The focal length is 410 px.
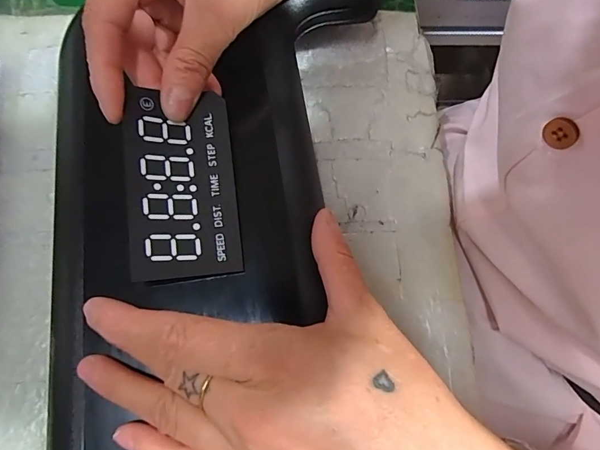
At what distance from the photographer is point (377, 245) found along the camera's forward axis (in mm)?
249

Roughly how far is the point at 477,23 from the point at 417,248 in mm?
255

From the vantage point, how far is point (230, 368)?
14.3cm

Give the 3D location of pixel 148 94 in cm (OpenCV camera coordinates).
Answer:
(-7.3, -6.3, 19.7)

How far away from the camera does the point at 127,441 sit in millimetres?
163

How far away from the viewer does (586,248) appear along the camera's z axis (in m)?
0.15

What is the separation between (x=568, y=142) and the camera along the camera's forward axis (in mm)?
141

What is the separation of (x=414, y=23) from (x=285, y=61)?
0.419 ft

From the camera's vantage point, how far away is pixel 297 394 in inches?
5.42

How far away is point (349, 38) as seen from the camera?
29.8 cm

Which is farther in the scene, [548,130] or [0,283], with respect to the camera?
[0,283]

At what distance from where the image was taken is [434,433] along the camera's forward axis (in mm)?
142

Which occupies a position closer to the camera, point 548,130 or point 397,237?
point 548,130

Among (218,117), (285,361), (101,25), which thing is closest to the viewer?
(285,361)

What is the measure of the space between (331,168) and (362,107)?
0.164 ft

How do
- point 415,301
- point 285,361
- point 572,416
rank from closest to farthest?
1. point 285,361
2. point 415,301
3. point 572,416

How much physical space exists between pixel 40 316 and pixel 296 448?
179 millimetres

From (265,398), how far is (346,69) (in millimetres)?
232

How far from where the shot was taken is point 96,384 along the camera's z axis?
16.8 cm

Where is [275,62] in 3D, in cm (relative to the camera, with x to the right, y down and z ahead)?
(-1.5, -9.7, 24.4)

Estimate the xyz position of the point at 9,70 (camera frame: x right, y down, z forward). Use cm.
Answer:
(-20.0, -10.7, 28.2)

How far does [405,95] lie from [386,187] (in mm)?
73

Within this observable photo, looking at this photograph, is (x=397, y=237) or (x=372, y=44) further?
(x=372, y=44)
